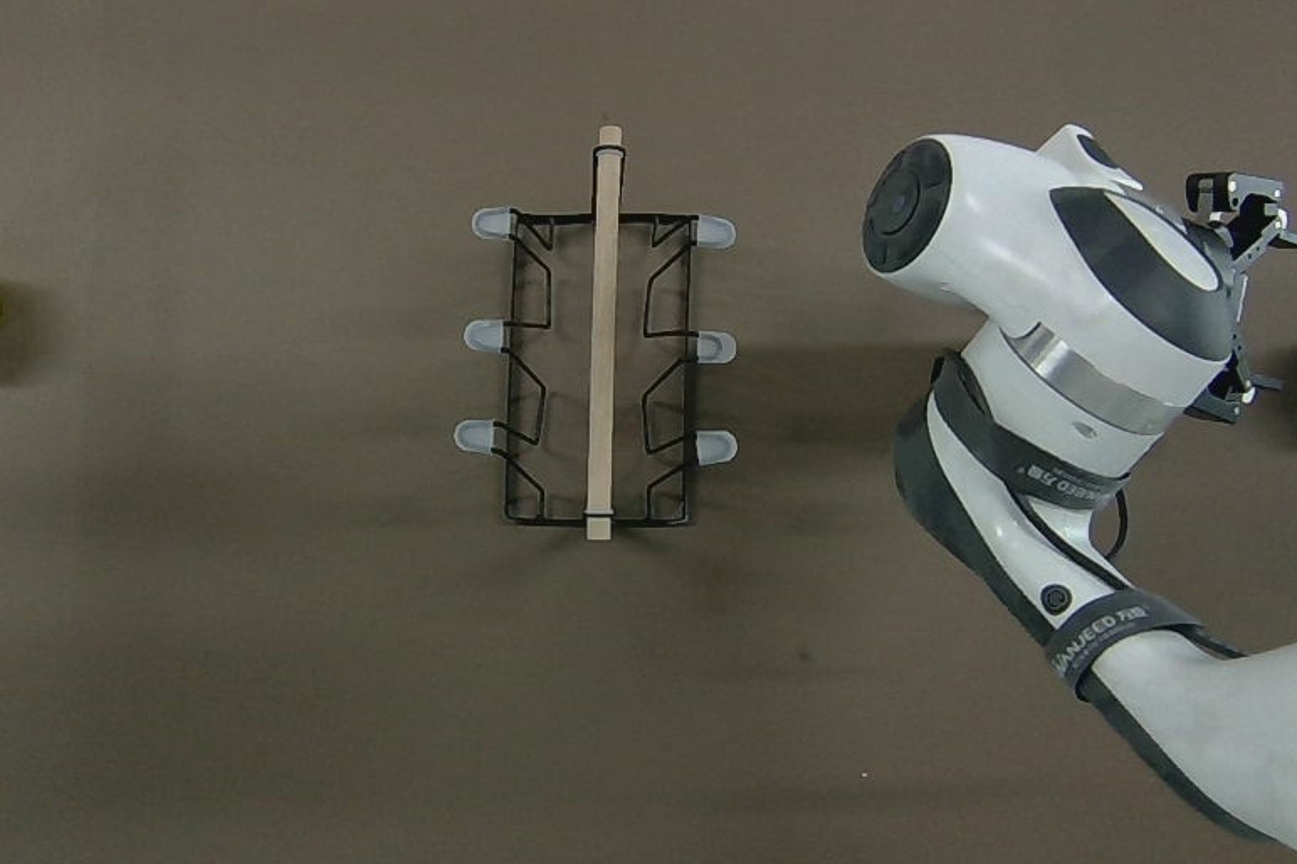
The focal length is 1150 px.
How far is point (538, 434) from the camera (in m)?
0.849
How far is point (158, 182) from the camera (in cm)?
87.5
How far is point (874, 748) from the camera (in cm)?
82.2
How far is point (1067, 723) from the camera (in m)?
0.830
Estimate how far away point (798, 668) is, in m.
0.836
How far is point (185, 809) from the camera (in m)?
0.821
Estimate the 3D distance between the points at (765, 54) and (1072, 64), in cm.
23.6
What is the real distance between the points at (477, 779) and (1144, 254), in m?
0.565
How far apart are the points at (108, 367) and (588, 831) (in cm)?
48.6
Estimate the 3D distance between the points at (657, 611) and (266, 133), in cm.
46.5
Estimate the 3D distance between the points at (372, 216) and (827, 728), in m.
0.506
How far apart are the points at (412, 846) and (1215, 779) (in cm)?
55.6
